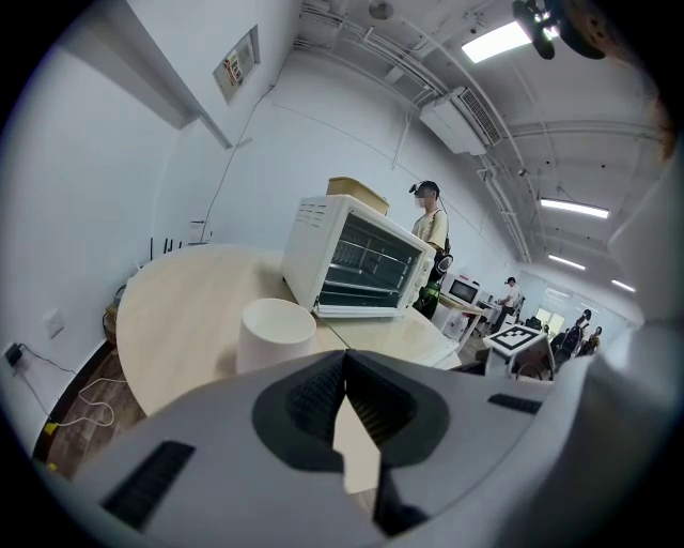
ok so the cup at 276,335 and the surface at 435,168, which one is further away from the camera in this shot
The surface at 435,168
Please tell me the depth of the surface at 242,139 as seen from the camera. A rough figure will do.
1169 mm
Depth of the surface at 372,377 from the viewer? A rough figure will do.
78 mm
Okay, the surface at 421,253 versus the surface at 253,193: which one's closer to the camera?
The surface at 421,253
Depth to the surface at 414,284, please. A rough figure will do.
521 mm
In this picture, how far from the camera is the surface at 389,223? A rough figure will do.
361 mm
